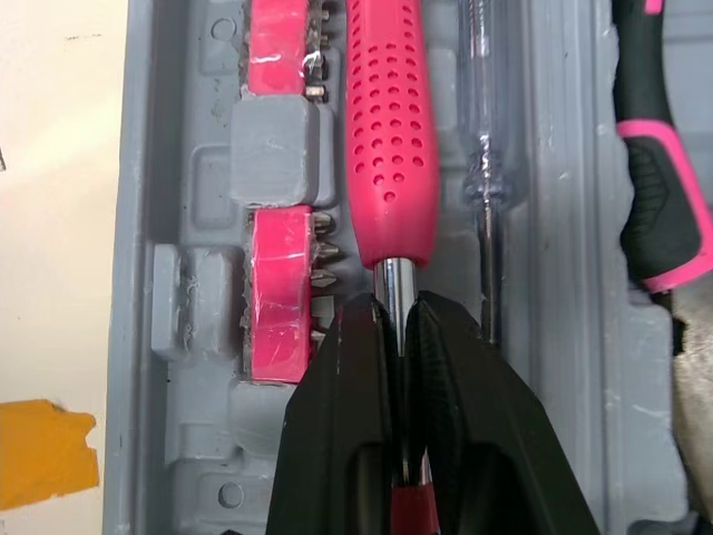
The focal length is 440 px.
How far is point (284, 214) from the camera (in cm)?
11.9
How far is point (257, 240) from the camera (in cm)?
12.0
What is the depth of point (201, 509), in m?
0.13
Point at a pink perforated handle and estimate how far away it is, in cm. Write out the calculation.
Position in the image: (389, 135)
Edge pixels: (346, 134), (435, 131)
Apparent size = √((435 − 346)² + (134 − 131)²) = 89 px
Physical size ≈ 2.2 cm
Depth = focal length × physical size ÷ apparent size = 440 × 2.2 ÷ 89 = 10.9 cm
